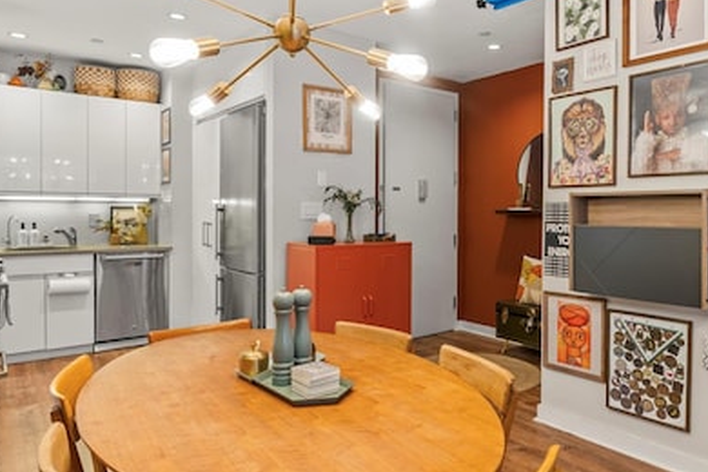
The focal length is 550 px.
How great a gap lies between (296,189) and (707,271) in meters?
2.91

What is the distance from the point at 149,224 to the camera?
5985 mm

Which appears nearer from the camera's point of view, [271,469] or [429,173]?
[271,469]

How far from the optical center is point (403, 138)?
17.3ft

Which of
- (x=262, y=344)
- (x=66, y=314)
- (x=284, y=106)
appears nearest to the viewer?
(x=262, y=344)

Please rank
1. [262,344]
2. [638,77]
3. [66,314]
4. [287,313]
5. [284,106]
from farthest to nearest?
[66,314] > [284,106] > [638,77] > [262,344] > [287,313]

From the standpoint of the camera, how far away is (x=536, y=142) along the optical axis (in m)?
4.69

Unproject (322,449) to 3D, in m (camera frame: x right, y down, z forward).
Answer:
(-0.07, 0.50, 1.32)

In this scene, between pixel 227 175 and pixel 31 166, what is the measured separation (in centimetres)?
177

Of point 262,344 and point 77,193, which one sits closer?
point 262,344

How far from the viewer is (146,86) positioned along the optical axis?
18.8 feet

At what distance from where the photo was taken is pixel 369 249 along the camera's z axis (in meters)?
4.29

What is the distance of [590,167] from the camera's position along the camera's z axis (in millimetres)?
2966

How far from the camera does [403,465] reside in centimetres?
122

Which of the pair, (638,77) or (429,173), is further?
(429,173)

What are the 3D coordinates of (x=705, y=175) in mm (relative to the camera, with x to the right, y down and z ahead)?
(1676, -290, 2431)

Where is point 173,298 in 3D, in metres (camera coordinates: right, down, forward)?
(-1.71, 0.60, 5.62)

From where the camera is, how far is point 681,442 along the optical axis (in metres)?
2.57

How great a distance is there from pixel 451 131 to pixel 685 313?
3494mm

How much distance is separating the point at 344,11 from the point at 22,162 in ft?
10.6

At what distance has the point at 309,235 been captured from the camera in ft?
14.5

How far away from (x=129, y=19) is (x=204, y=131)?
4.35 feet

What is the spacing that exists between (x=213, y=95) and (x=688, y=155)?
2.18 m
